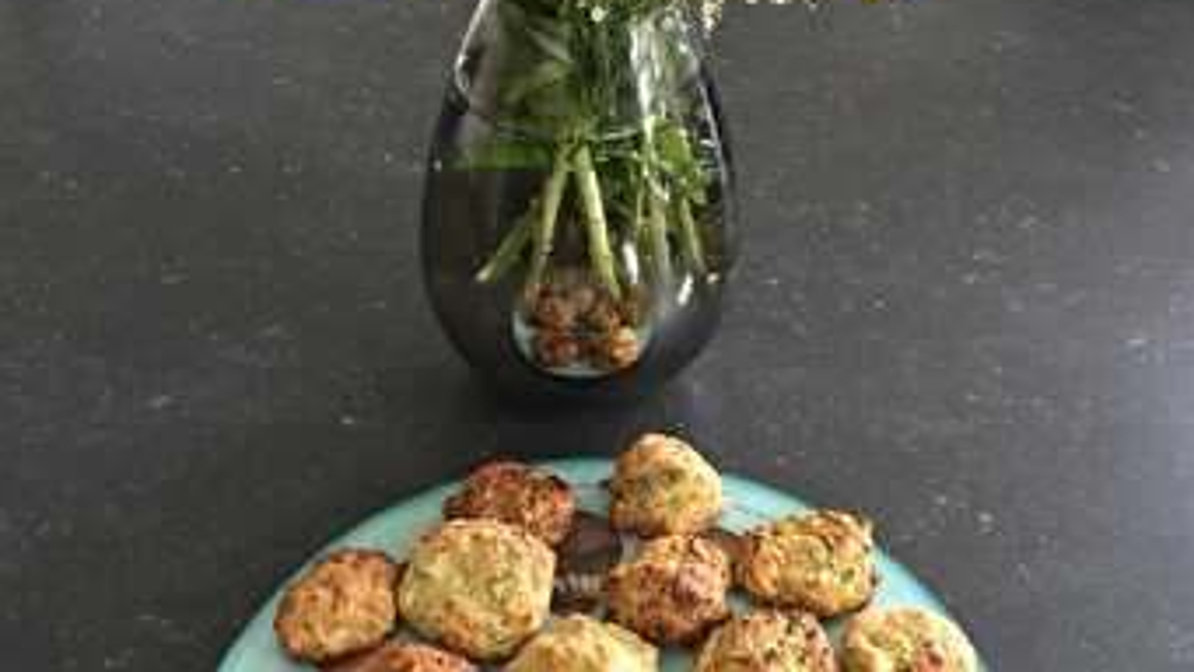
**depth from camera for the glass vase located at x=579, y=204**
130 centimeters, roughly.

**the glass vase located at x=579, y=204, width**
It measures about 17 centimeters.

